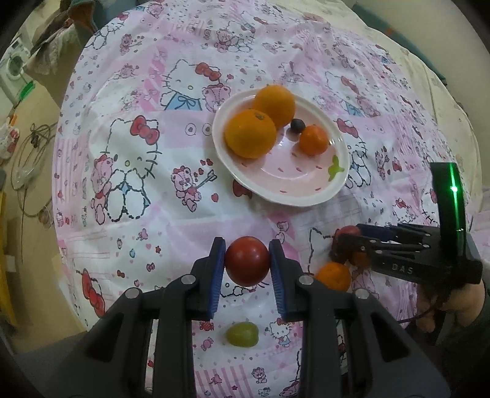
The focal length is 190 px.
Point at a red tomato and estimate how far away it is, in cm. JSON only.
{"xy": [247, 256], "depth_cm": 10.6}
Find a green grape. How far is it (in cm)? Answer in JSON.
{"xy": [244, 333], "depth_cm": 14.8}
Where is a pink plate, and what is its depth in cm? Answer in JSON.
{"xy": [290, 177], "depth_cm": 24.6}
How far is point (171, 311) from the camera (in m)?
0.057
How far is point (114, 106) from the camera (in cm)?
19.7
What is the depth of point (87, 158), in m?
0.178
